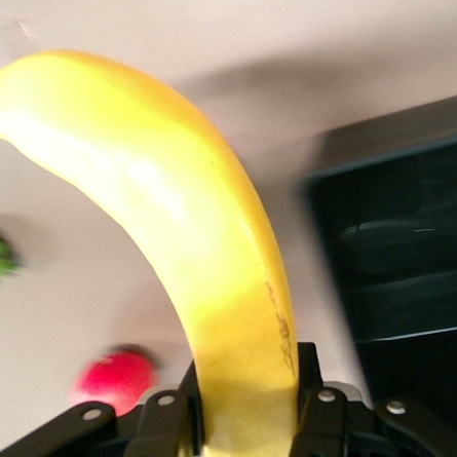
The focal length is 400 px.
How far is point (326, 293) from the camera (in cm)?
37.8
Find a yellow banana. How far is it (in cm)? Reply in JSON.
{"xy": [107, 127], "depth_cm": 9.9}
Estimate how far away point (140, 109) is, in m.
0.102
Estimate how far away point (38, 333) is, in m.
0.441
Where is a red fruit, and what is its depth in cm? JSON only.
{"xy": [116, 380], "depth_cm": 39.1}
